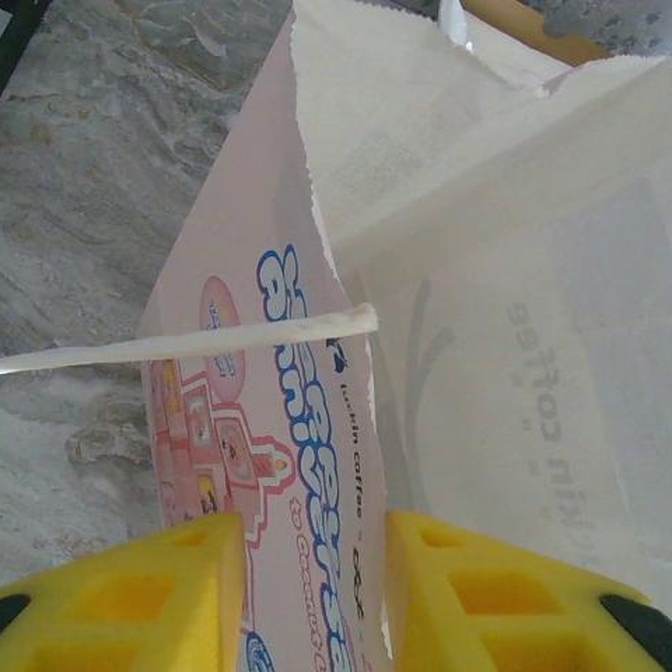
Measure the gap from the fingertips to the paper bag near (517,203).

0.133 meters

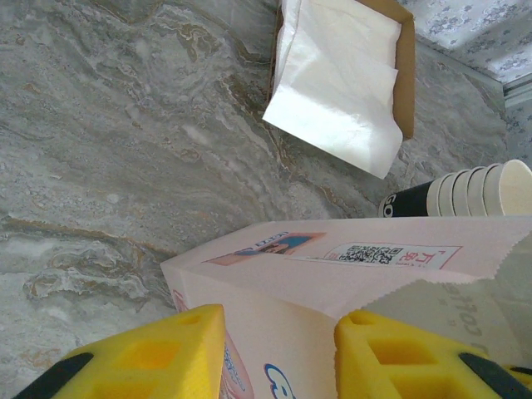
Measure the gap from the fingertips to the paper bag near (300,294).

0.020 meters

